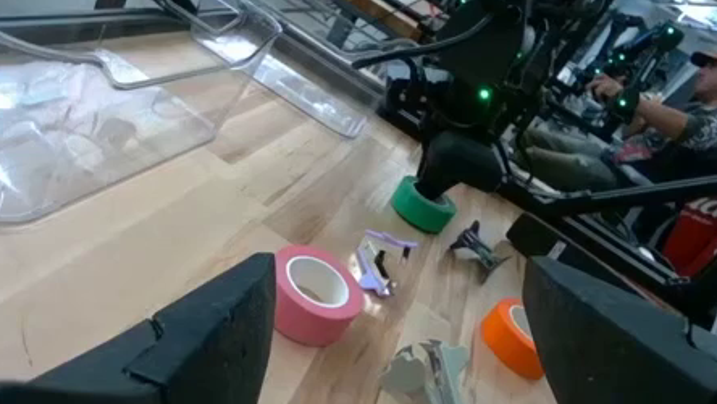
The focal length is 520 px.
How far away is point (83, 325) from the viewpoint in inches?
9.80

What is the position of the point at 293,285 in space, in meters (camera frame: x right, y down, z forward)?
(-0.039, 0.049, 0.311)

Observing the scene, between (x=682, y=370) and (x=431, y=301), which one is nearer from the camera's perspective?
(x=682, y=370)

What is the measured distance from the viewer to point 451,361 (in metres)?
0.329

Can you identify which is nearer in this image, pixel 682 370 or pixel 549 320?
pixel 682 370

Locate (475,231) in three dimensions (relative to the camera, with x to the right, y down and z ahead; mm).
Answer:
(117, 30, 525)

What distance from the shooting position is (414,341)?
36.6 cm

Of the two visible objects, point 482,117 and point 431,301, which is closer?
point 431,301

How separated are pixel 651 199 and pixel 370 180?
42.7 cm

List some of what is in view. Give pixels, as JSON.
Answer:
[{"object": "person", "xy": [690, 112]}]

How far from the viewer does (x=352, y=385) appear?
1.002 ft

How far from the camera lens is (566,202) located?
0.733 meters

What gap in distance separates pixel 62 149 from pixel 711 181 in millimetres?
735

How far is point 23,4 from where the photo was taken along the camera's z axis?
1.483ft

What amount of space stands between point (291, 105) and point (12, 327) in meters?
0.410

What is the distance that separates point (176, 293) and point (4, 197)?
10.8cm

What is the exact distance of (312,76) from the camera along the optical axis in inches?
27.92

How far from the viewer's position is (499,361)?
0.398 m
